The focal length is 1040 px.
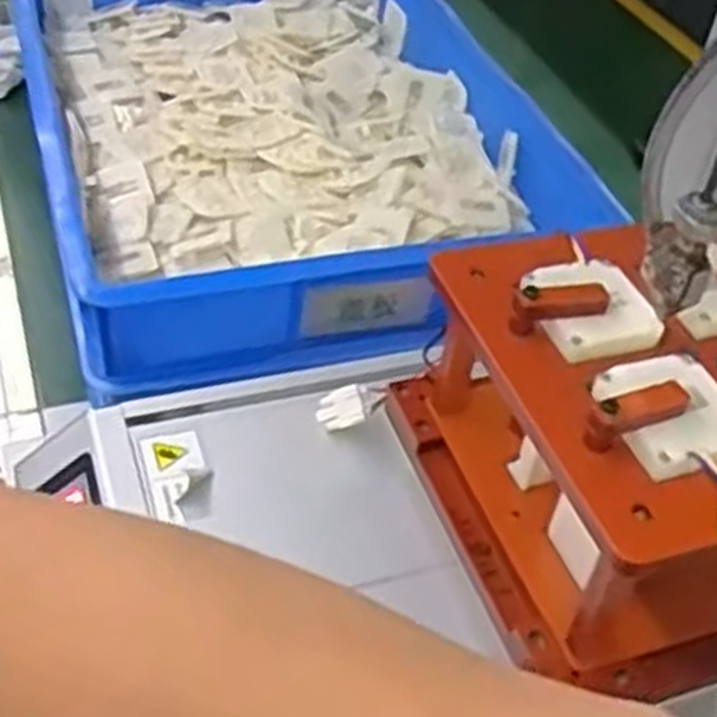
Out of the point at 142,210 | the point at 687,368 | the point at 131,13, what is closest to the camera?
the point at 687,368

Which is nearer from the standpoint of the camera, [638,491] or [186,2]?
[638,491]

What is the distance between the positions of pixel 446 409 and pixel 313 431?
94mm

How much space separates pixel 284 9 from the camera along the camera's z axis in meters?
1.07

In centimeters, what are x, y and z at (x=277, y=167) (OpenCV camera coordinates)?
(-6.8, -16.0, 85.7)

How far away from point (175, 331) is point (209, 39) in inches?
17.48

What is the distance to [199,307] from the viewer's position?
0.67 meters

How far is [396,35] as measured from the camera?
3.451 ft

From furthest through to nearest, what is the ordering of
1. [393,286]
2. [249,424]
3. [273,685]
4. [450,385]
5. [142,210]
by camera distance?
[142,210], [393,286], [249,424], [450,385], [273,685]

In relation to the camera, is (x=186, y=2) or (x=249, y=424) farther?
(x=186, y=2)

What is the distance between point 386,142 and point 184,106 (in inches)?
7.19

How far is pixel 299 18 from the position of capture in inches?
41.41

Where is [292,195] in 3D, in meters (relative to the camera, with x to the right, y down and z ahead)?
(-0.053, -0.131, 0.824)

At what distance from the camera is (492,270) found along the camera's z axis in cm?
50.3

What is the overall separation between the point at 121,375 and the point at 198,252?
0.13m

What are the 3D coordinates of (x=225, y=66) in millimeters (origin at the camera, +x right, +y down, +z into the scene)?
(-125, -276, 960)

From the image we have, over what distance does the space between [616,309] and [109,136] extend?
544mm

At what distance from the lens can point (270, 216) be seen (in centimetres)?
80.3

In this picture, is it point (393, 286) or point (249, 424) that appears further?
point (393, 286)

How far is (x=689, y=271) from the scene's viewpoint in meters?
0.44

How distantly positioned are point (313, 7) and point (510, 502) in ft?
2.33

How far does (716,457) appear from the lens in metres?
0.43

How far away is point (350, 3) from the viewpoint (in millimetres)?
1076
